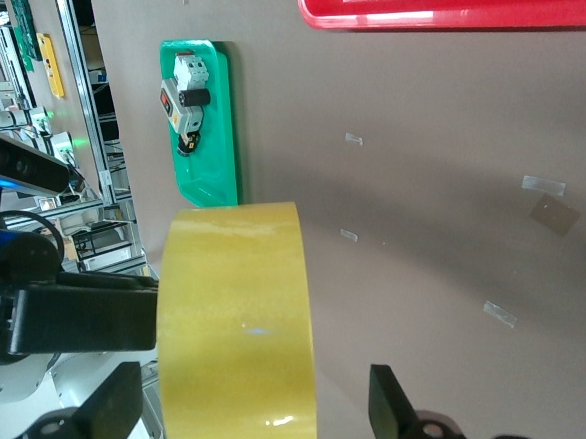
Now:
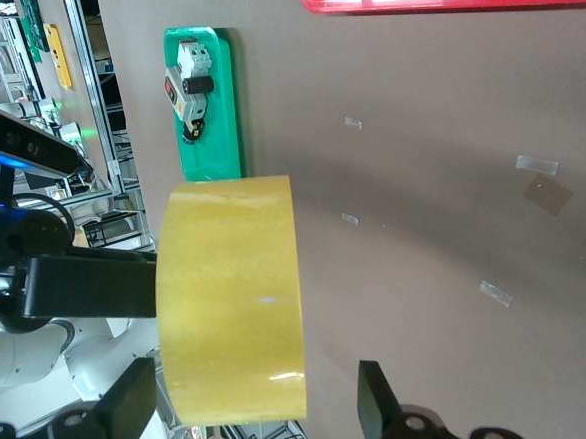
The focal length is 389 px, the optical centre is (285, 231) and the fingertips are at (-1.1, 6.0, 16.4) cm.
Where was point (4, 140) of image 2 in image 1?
out of view
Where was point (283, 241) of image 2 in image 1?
[293, 276]
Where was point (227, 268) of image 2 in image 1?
[233, 307]
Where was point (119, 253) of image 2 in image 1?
[113, 279]
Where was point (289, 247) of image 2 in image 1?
[300, 283]
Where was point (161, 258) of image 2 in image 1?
[162, 296]
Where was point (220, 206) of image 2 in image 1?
[224, 238]
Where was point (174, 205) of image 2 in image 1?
[176, 236]
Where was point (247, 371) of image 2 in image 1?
[253, 417]
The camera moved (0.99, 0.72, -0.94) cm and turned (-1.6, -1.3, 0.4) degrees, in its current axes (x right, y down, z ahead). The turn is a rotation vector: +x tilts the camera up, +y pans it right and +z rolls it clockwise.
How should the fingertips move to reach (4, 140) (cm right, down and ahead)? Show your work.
Same point in image 1: out of view, so can't triangulate
Depth ~ 21.7 cm
Right of the camera ~ -15.9 cm
Down from the camera ~ -5.2 cm
Offset = (right, down, depth) - fingertips = (-15.9, -5.2, 21.7) - (-1.1, 6.0, 16.4) = (-14.8, -11.2, 5.3) cm
Between the fingers? no
